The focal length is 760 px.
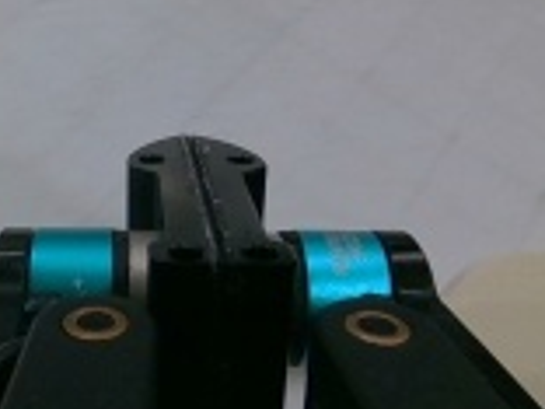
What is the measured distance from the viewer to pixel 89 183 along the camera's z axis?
149 millimetres

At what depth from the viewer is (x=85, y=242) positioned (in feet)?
0.260

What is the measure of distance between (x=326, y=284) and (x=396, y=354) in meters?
0.014

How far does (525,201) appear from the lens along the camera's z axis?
186mm

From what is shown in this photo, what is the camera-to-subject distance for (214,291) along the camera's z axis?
75 millimetres

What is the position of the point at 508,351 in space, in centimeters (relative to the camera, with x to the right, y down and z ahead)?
(4.4, 2.8, 16.0)

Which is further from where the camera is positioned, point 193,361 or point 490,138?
point 490,138

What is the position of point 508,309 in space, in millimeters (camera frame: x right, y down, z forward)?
(46, 21, 166)

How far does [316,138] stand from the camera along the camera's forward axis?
17.6 centimetres

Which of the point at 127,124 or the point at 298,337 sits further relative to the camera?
the point at 127,124

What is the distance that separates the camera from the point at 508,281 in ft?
0.560

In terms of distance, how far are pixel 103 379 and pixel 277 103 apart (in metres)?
0.126

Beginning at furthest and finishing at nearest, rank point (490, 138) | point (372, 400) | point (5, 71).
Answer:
point (490, 138)
point (5, 71)
point (372, 400)

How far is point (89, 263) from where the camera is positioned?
7.8cm

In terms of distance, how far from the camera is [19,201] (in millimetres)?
141

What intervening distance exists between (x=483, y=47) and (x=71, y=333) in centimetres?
17.6

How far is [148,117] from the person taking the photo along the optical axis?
0.164 meters

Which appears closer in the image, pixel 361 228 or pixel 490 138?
pixel 361 228

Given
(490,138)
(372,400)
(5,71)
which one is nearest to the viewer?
(372,400)

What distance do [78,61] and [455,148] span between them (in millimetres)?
90

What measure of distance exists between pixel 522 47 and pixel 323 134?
2.95 inches

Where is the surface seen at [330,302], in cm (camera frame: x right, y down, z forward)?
(0.5, 1.0, 8.0)

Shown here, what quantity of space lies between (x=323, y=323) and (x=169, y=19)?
128mm
